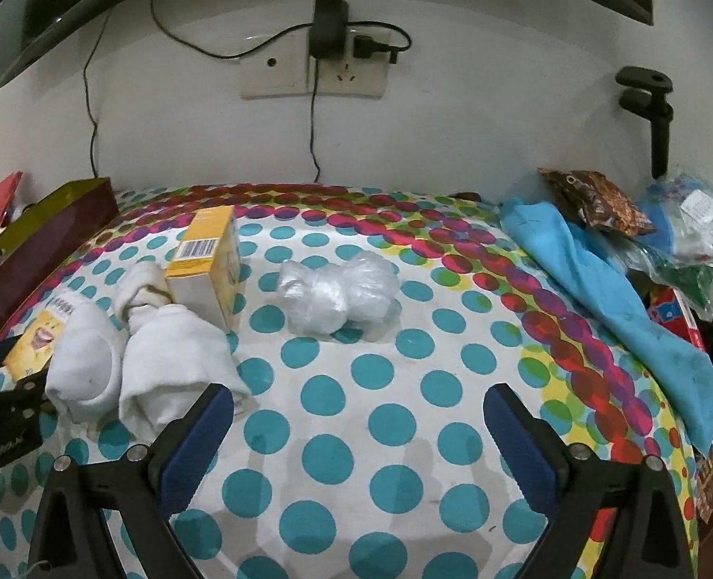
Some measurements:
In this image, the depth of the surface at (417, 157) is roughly 34.8 centimeters.
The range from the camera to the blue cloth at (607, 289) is 20.5 centimeters.
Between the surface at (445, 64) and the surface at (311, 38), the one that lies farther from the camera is the surface at (445, 64).
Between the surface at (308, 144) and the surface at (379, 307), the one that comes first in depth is the surface at (379, 307).
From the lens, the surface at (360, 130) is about 33.3 centimeters away.
